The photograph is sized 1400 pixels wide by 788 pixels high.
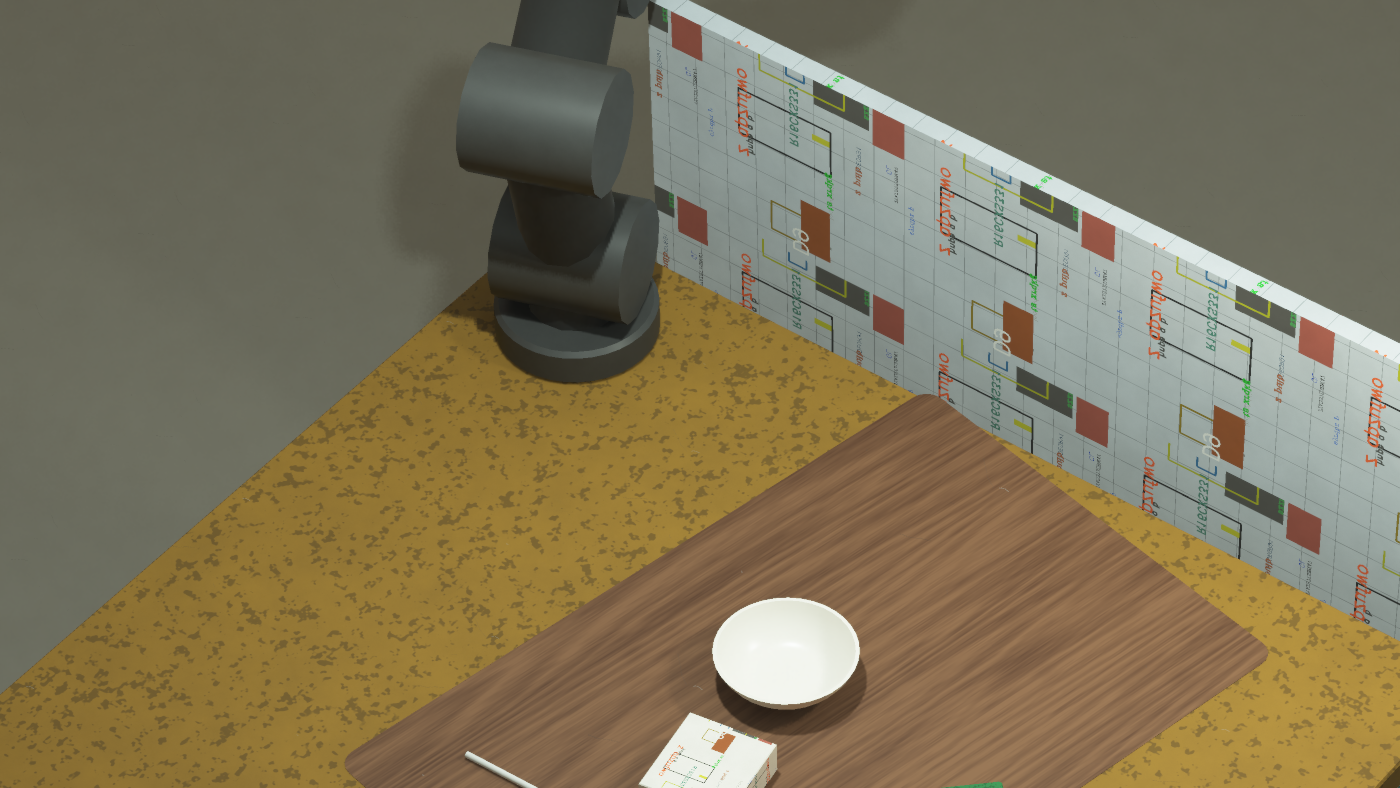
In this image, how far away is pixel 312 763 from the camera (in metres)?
4.62

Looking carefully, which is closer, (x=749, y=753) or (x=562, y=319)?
(x=749, y=753)

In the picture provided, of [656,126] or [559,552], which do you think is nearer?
[559,552]

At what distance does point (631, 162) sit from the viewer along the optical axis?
6334mm

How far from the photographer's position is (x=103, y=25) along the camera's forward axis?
21.381 ft

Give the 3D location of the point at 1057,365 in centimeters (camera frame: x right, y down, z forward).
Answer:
(30.2, -2.4, 500.8)

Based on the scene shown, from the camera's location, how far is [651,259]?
493.2 centimetres

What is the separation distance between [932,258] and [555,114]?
47.3 cm

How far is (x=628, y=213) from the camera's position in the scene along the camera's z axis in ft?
15.95

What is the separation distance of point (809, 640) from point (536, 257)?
16.34 inches

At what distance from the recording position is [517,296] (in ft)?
16.07

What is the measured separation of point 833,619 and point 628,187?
168.1 centimetres

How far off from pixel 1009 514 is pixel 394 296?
151.5 cm

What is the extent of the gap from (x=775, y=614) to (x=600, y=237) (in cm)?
36.5

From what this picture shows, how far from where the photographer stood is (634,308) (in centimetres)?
491.1

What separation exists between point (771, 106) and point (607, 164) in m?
0.34

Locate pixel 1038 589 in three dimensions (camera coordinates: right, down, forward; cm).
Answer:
(27.1, 15.6, 474.0)

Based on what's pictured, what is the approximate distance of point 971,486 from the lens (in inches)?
189.98

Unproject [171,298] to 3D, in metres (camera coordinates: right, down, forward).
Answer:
(-0.552, -0.100, 6.197)

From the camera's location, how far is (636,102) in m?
6.40
